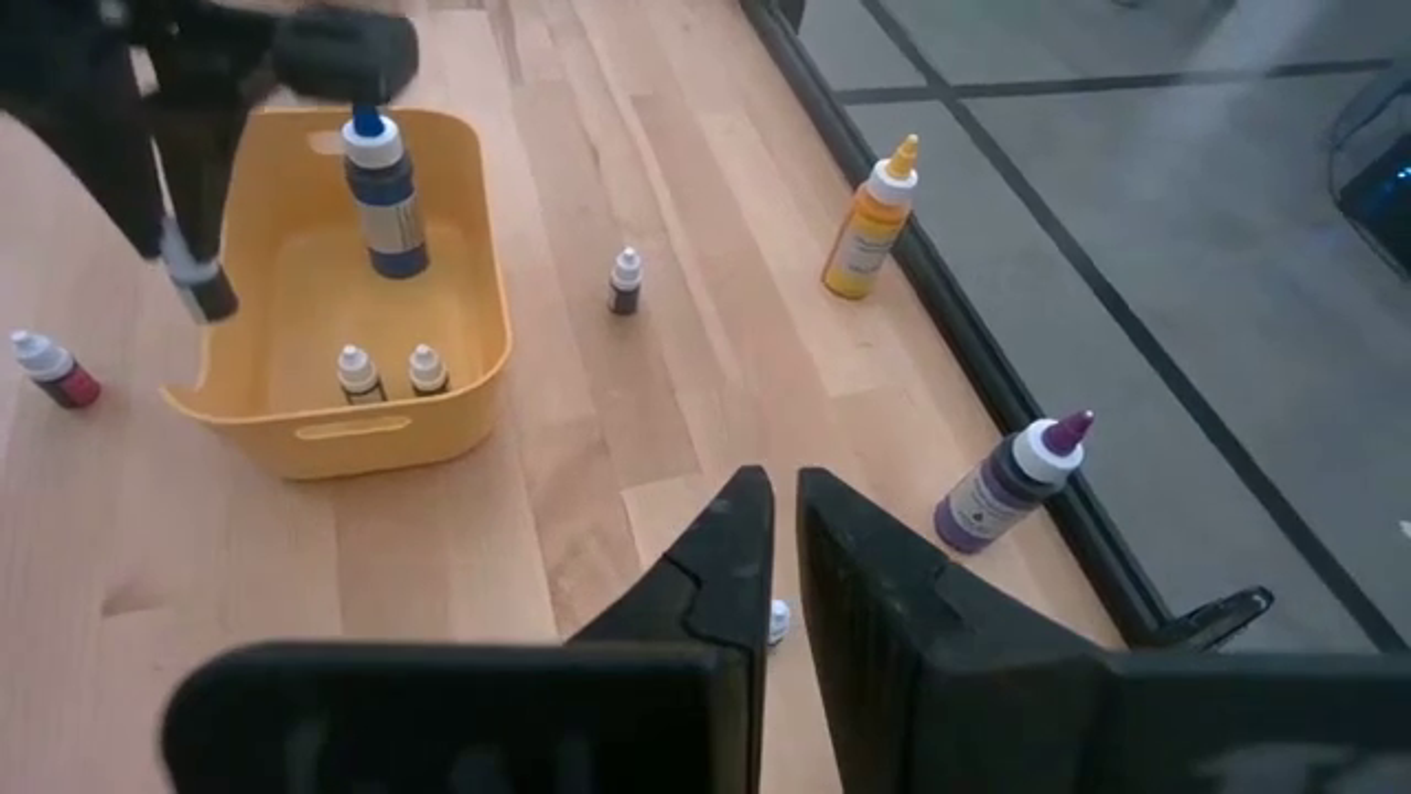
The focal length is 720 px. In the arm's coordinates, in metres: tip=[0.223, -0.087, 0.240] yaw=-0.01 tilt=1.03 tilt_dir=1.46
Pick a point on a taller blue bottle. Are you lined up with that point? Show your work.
Taller blue bottle: pixel (386, 195)
Spot straight below the gripper: (627, 792)
Gap right in the image: about -0.157 m
Gap up in the image: about 0.269 m
Image right, in the arm's axes = (cos(yaw), sin(yaw)) = (cos(-0.01), sin(-0.01)) = (1.000, -0.010)
Image up, in the arm's axes = (-sin(yaw), cos(yaw)) = (0.010, 1.000)
Move = gap right * image right + gap up * image up = -0.157 * (1.000, -0.010) + 0.269 * (0.010, 1.000) = (-0.154, 0.271) m
Target = tip + move = (0.223, -0.087) + (-0.154, 0.271) = (0.069, 0.184) m
Distance to move = sqrt((-0.154)^2 + 0.271^2) = 0.312 m
Lined up (within 0.02 m)? 0.312 >= 0.02, so no
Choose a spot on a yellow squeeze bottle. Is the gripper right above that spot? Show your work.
Yellow squeeze bottle: pixel (876, 219)
Spot straight below the gripper: (627, 792)
Gap right in the image: about 0.125 m
Gap up in the image: about 0.304 m
Image right, in the arm's axes = (cos(yaw), sin(yaw)) = (cos(-0.01), sin(-0.01)) = (1.000, -0.010)
Image up, in the arm's axes = (-sin(yaw), cos(yaw)) = (0.010, 1.000)
Move = gap right * image right + gap up * image up = 0.125 * (1.000, -0.010) + 0.304 * (0.010, 1.000) = (0.128, 0.303) m
Target = tip + move = (0.223, -0.087) + (0.128, 0.303) = (0.351, 0.216) m
Distance to move = sqrt(0.128^2 + 0.303^2) = 0.329 m
Lined up (within 0.02 m)? 0.329 >= 0.02, so no
